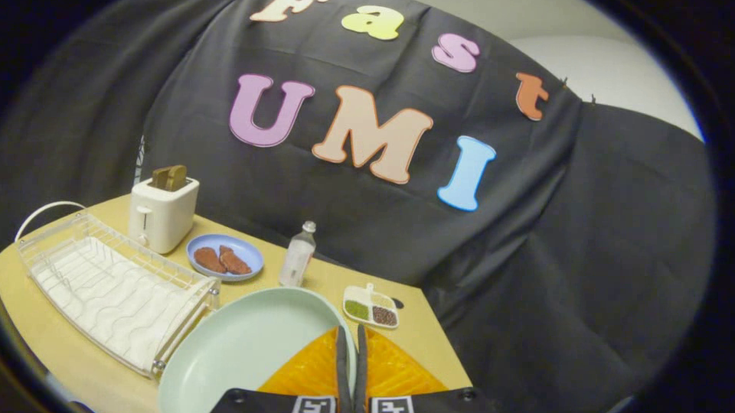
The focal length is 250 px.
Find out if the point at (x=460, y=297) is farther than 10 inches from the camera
yes

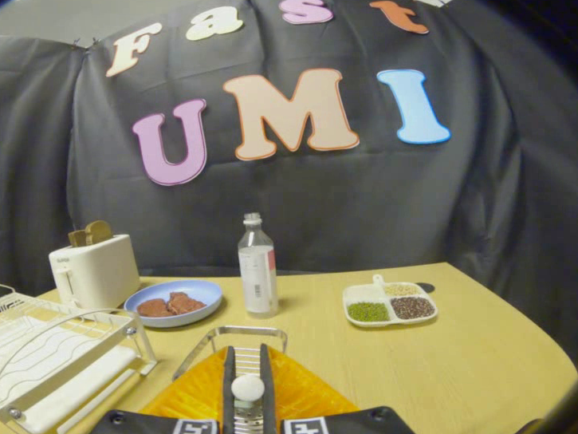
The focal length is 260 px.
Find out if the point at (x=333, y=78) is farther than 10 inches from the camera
yes

